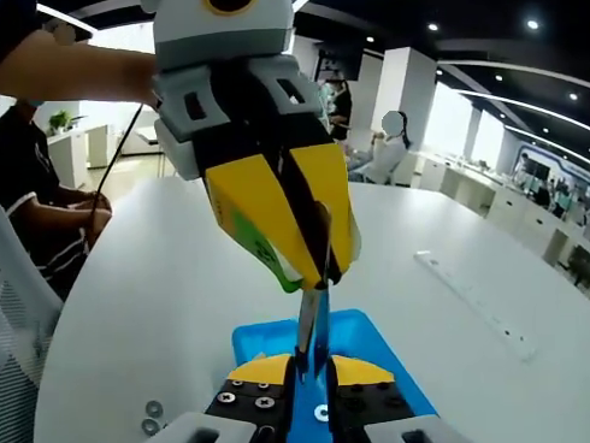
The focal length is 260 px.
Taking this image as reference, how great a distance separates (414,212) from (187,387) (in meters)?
0.70

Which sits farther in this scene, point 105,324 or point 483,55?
point 483,55

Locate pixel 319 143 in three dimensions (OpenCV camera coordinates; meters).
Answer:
(0.009, -0.030, 0.093)

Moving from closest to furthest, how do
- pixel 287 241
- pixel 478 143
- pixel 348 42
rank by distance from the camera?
pixel 287 241 < pixel 348 42 < pixel 478 143

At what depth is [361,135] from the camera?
350.6cm

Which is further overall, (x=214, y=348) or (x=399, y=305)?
(x=399, y=305)

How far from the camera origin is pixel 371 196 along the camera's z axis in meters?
0.75

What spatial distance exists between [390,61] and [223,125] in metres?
4.77

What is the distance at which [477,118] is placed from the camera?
4.23 metres

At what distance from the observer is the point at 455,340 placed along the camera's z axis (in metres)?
0.25

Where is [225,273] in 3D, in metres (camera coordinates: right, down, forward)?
(-0.093, 0.068, 0.326)

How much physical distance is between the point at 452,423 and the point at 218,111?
300 mm

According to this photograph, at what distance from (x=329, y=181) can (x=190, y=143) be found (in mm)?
53

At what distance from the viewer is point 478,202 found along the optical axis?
101.37 inches

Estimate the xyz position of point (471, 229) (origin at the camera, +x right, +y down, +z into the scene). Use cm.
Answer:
(55.2, 1.4, 66.3)

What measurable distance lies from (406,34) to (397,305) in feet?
14.27

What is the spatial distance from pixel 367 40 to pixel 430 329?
4.81 metres

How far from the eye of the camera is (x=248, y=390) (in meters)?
0.07

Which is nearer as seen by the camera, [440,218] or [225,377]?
[225,377]

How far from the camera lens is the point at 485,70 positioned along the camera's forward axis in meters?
2.94

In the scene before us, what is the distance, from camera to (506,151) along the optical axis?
4233 mm

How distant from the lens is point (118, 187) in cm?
244.4

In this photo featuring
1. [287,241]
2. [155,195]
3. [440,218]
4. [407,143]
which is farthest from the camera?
[407,143]
